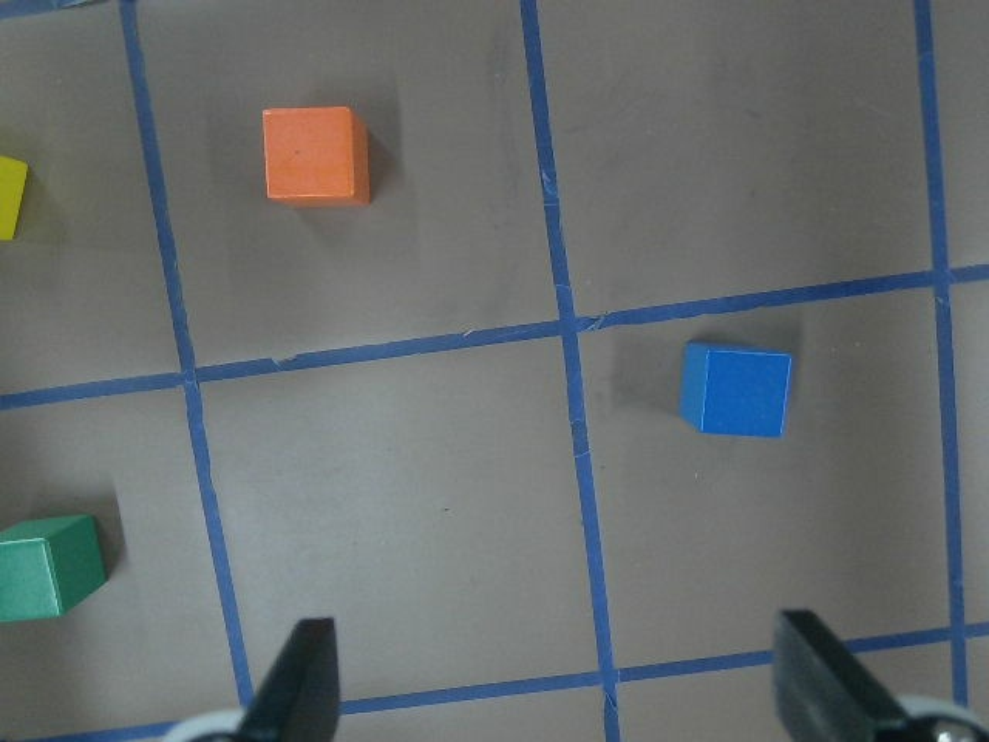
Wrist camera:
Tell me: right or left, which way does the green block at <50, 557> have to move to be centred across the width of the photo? right
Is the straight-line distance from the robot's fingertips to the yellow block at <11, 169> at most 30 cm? no
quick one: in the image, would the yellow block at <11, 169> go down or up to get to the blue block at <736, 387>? down
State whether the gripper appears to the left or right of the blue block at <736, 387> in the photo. left
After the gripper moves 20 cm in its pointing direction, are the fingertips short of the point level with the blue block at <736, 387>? yes
